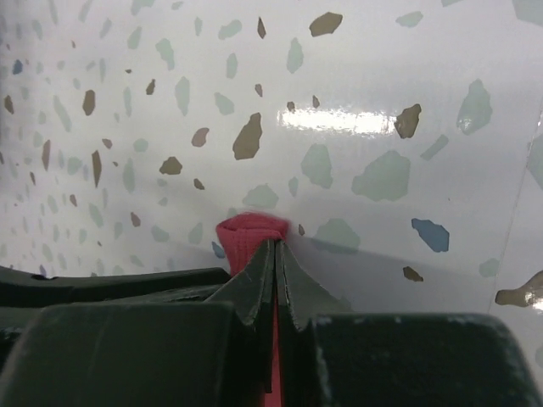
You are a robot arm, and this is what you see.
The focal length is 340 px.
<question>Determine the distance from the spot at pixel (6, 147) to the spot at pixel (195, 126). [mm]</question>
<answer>About 251 millimetres.</answer>
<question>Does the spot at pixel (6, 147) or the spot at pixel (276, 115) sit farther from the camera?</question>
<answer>The spot at pixel (6, 147), by depth.</answer>
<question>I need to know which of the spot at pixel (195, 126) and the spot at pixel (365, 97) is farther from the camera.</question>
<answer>The spot at pixel (195, 126) is further.</answer>
